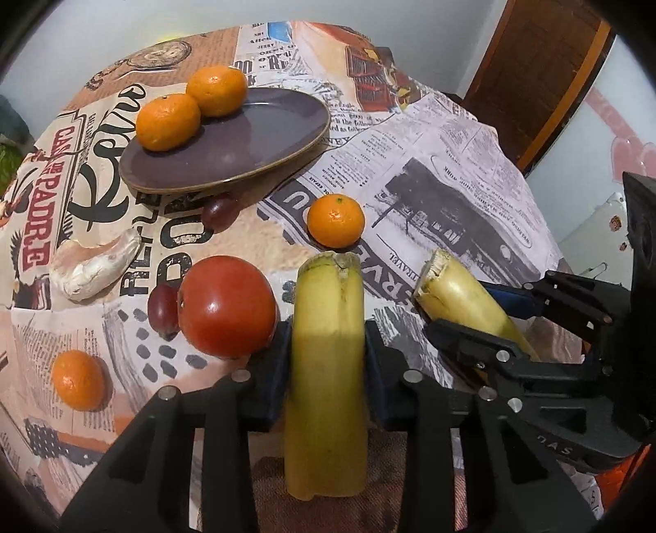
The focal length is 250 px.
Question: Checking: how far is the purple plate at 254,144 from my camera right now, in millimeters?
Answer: 183mm.

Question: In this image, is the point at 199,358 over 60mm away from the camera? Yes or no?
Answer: Yes.

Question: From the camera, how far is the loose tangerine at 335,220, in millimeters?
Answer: 138mm.

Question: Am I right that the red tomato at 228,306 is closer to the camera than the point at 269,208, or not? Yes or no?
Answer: Yes.

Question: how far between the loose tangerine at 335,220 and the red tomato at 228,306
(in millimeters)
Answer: 74mm.

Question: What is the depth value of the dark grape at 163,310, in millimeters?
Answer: 109mm.

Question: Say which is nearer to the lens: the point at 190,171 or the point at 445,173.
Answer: The point at 190,171.

